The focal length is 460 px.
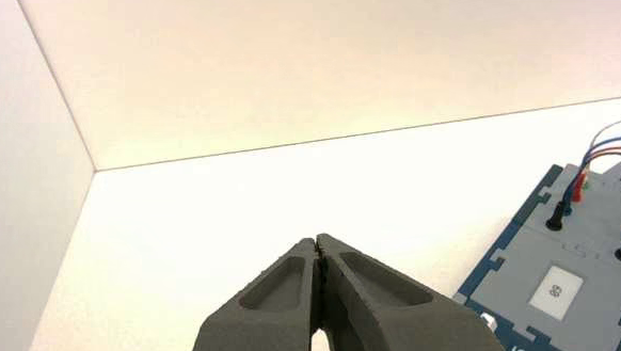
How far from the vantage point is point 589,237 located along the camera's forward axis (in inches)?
16.19

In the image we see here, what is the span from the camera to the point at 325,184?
61.5 centimetres

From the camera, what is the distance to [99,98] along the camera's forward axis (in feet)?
1.99

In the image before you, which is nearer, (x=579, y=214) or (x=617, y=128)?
(x=579, y=214)

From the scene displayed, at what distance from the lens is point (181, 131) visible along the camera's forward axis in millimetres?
656

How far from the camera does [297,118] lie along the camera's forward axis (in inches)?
26.27

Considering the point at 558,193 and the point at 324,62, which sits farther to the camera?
the point at 324,62

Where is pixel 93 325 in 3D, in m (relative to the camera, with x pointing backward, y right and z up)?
(-0.475, -0.230, -0.160)

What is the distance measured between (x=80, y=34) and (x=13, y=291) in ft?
1.01

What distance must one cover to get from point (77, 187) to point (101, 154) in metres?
0.07

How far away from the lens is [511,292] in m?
0.38

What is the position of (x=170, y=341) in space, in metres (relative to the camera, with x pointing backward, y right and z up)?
(-0.455, -0.141, -0.167)

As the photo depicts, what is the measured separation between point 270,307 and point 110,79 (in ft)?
1.92

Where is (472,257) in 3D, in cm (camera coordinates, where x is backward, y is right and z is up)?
(-50.8, 17.3, -8.9)

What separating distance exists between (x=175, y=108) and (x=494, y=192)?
43.1cm

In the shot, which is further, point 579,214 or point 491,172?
point 491,172

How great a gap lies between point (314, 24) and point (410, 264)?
312 millimetres

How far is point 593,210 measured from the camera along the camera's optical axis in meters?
0.43

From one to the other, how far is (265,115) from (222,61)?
102 mm

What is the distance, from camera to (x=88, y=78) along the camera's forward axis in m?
0.59

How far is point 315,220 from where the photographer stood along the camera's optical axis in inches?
22.25
